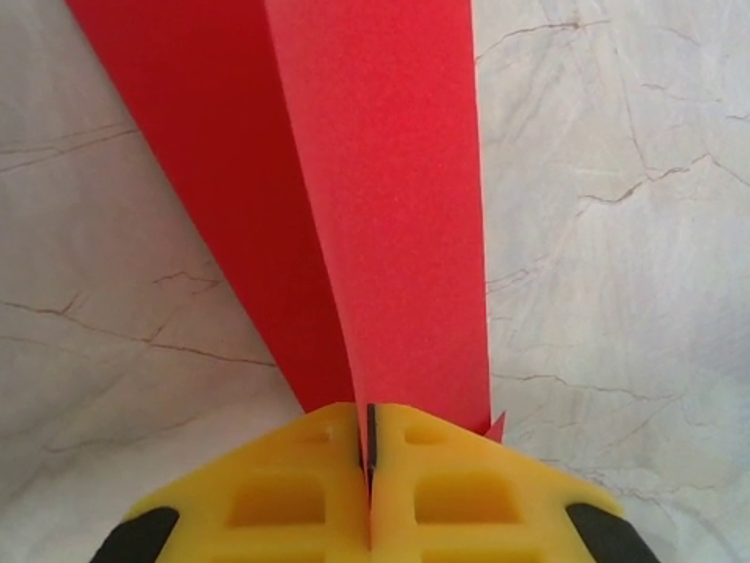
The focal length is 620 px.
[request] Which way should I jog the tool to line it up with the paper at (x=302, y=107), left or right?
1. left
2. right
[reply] 1
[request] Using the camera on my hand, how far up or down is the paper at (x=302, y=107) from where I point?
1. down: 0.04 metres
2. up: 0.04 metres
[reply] 2
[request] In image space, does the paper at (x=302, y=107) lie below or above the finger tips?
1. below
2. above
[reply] 2
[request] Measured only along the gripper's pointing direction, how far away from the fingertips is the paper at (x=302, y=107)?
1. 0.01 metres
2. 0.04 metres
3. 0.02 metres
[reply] 2
